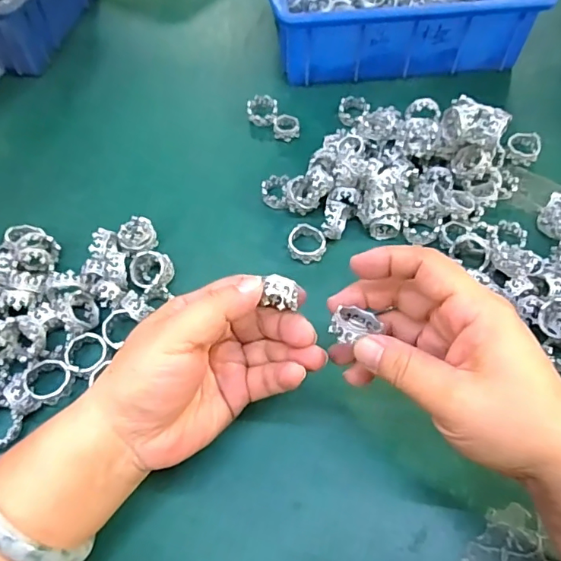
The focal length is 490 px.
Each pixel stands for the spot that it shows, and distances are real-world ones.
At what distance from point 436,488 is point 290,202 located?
8.53 inches

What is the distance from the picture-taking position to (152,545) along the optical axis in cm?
26.9

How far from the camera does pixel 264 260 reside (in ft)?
1.209

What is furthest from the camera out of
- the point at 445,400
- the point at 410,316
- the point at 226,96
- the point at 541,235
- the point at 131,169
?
the point at 226,96

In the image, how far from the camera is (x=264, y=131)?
437 mm

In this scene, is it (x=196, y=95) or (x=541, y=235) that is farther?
(x=196, y=95)

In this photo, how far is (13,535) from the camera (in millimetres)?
212

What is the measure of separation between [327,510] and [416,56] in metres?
0.392

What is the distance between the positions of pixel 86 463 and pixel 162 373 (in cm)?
5.5

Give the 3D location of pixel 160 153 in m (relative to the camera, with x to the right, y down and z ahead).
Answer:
(-0.104, -0.111, 0.428)

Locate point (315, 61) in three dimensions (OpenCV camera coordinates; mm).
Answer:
(31, -199, 446)

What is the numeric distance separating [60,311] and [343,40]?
12.70 inches

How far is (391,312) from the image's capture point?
270 mm

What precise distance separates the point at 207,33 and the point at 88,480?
0.456m

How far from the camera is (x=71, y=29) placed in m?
0.508

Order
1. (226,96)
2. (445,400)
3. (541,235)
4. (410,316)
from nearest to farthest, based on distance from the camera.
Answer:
(445,400), (410,316), (541,235), (226,96)

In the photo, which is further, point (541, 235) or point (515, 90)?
point (515, 90)

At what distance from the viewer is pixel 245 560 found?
0.864ft

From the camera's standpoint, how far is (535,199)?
0.388 meters

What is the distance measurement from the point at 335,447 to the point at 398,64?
1.152 feet

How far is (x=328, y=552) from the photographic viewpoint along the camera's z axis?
0.869 feet

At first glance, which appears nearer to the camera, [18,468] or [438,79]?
[18,468]

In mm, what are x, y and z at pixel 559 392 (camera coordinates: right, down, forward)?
(119, 48, 210)
